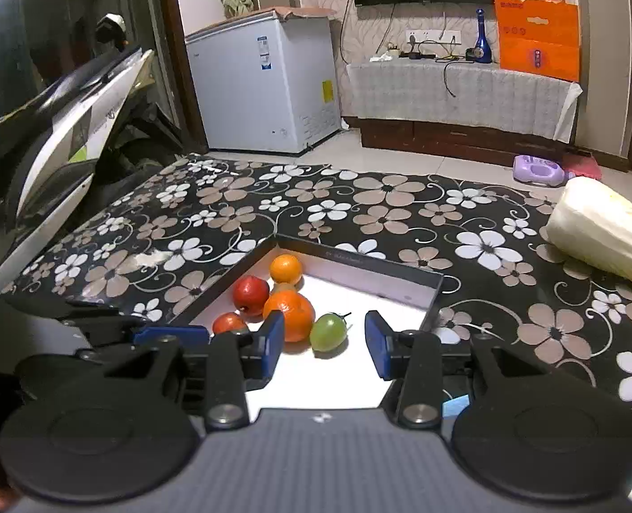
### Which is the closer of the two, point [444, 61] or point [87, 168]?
Point [87, 168]

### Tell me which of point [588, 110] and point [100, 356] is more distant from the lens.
Point [588, 110]

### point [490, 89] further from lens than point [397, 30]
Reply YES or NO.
NO

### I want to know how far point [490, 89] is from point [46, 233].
1.89 meters

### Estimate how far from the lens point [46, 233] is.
0.80 meters

